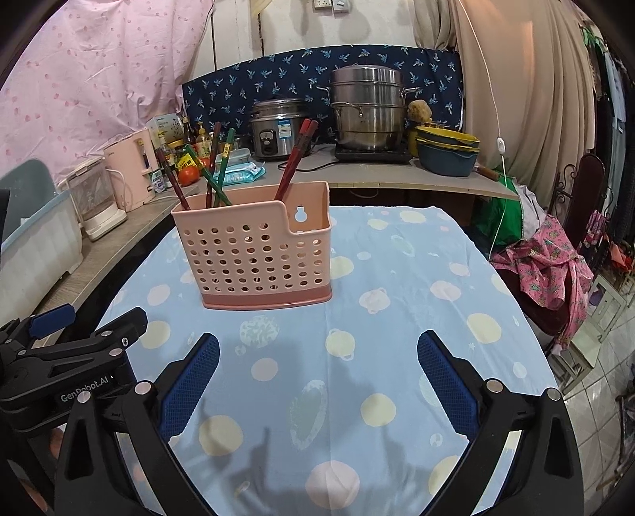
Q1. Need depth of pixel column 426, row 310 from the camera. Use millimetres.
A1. about 300 mm

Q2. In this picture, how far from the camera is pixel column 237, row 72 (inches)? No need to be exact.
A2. about 36 in

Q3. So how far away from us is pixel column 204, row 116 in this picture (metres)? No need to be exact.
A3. about 1.07 m

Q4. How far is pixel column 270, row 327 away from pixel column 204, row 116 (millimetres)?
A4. about 1325 mm

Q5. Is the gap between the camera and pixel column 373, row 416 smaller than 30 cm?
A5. yes

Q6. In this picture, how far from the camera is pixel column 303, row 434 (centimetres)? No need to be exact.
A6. about 19 cm

